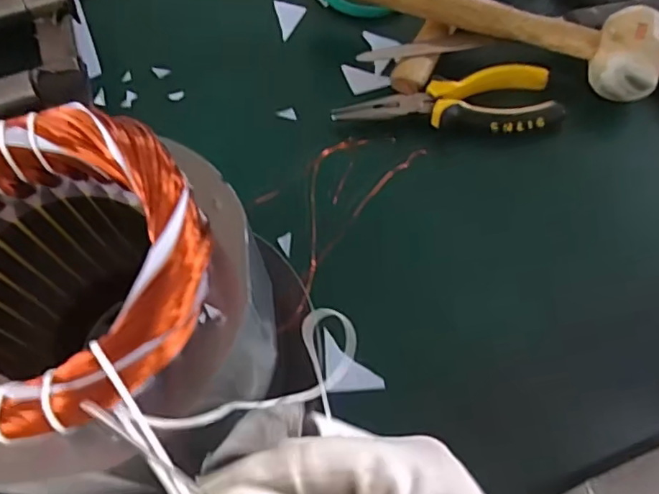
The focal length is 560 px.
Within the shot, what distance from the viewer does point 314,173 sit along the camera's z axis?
12.46 inches

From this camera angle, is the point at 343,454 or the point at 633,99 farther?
the point at 633,99

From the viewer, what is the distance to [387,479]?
174 mm

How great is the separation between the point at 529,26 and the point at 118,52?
0.326 meters

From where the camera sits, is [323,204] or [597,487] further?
[597,487]

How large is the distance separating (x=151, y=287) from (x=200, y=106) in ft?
0.898

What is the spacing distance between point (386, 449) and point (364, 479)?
0.012 metres

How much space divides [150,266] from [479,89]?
0.982 feet

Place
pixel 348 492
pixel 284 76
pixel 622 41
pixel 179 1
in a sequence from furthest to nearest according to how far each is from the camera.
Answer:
1. pixel 179 1
2. pixel 284 76
3. pixel 622 41
4. pixel 348 492

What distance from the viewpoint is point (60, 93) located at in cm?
38.9

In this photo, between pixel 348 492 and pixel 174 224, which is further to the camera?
pixel 174 224

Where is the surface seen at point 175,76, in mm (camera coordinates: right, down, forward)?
(-124, -137, 452)

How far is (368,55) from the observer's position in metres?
0.438

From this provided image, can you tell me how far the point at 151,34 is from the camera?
1.571ft

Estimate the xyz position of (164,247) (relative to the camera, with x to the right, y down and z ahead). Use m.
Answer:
(-0.056, 0.000, 0.191)

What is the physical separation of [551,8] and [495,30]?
12.3cm

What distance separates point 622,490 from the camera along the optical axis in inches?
39.52

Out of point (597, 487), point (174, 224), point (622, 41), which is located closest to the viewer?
point (174, 224)

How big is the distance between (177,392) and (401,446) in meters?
0.091

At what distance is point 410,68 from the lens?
1.346ft

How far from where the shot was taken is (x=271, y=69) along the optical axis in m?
0.445

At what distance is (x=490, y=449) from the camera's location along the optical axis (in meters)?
0.329

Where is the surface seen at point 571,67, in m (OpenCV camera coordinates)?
(0.177, -0.131, 0.412)
